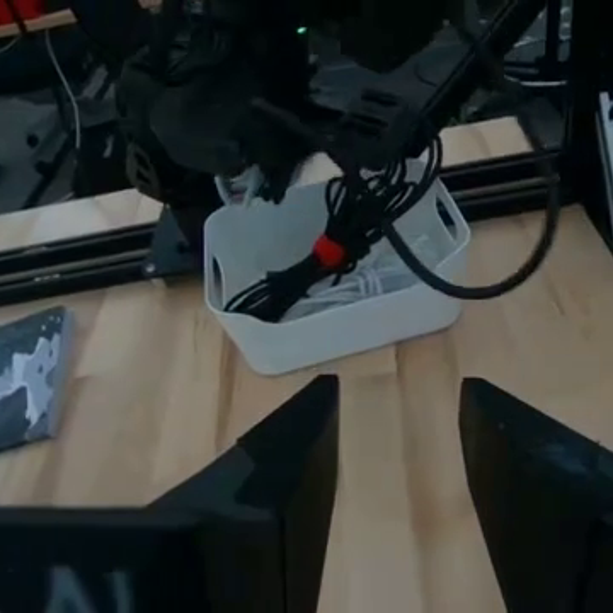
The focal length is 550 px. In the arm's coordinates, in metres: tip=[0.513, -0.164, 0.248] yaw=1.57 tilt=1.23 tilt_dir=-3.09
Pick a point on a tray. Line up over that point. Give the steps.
Tray: at (254, 332)
Where the gripper would land: below the picture
Error right in the picture ≈ -0.112 m
Error up in the picture ≈ 0.221 m
Picture right, in the arm's axes = (cos(yaw), sin(yaw)) = (cos(1.57), sin(1.57)) = (0.001, 1.000)
Picture up, in the arm's axes = (-sin(yaw), cos(yaw)) = (-1.000, 0.001)
Move = error right × picture right + error up × picture up = -0.112 × (0.001, 1.000) + 0.221 × (-1.000, 0.001) = (-0.221, -0.112) m
Target = tip + move = (0.513, -0.164) + (-0.221, -0.112) = (0.292, -0.276) m
Length of the move = √((-0.221)² + (-0.112)²) = 0.248 m
Lined up before the move (within 0.02 m)? 0.248 ≥ 0.02, so no
